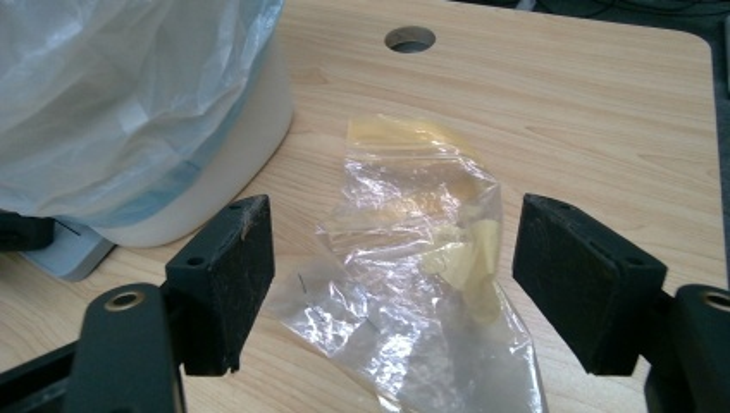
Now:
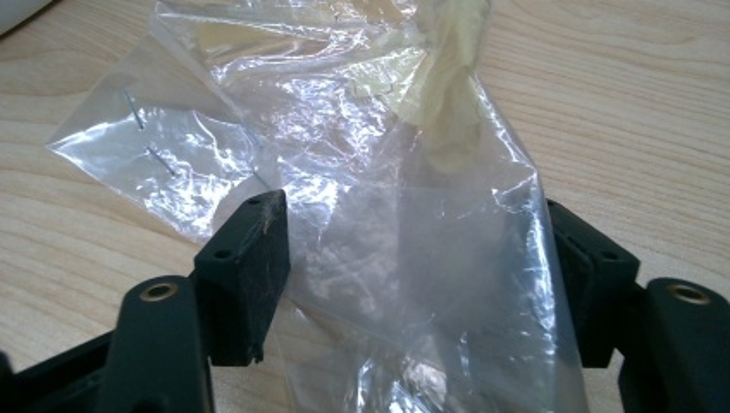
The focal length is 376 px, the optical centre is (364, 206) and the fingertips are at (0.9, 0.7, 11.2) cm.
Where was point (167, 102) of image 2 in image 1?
[318, 276]
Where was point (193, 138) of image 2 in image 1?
[332, 298]
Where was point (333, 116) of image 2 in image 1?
[411, 284]
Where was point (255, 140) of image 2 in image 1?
[367, 298]
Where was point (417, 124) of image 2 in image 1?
[462, 290]
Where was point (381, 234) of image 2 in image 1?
[444, 358]
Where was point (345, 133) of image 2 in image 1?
[419, 294]
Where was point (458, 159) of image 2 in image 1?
[487, 315]
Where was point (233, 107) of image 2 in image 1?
[354, 278]
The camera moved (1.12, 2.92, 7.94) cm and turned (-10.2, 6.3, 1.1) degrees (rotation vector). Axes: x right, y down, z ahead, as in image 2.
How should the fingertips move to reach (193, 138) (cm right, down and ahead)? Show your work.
In image 1: (332, 298)
Lens distortion: small
Without the rotation = (332, 298) rotated by (10.2, -6.3, -1.1) degrees = (292, 231)
Parallax in x = 292 - 193 = 99 px
Pixels from centre = 292 - 364 = -72 px
Depth = (focal length * move right - pixels from centre * move ahead) / parallax = (376 * 1.12 - (-72) * 7.94) / 99 = (421.12 - (-571.68)) / 99 = 992.8 / 99 = 10.0 cm
Right of the camera = (x - centre x) * depth / focal length = (193 - 364) * 10.0 / 376 = -4.5 cm
Down from the camera = (y - centre y) * depth / focal length = (138 - 206) * 10.0 / 376 = -1.8 cm
From the fingertips = (right, down, depth) - fingertips = (-4.5, -1.8, 10.0) - (0.9, 0.7, 11.2) = (-5.4, -2.5, -1.2) cm
Between the fingers? no
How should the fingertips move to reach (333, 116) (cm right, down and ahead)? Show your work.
In image 1: (411, 284)
Lens distortion: small
Without the rotation = (411, 284) rotated by (10.2, -6.3, -1.1) degrees = (370, 215)
Parallax in y = 215 - 116 = 99 px
Pixels from centre = 215 - 206 = 9 px
Depth = (focal length * move down - pixels from centre * move ahead) / parallax = (376 * 2.92 - 9 * 7.94) / 99 = (1097.92 - 71.46) / 99 = 1026.46 / 99 = 10.4 cm
Right of the camera = (x - centre x) * depth / focal length = (333 - 364) * 10.4 / 376 = -0.9 cm
Down from the camera = (y - centre y) * depth / focal length = (116 - 206) * 10.4 / 376 = -2.5 cm
From the fingertips = (right, down, depth) - fingertips = (-0.9, -2.5, 10.4) - (0.9, 0.7, 11.2) = (-1.8, -3.2, -0.8) cm
Between the fingers? no
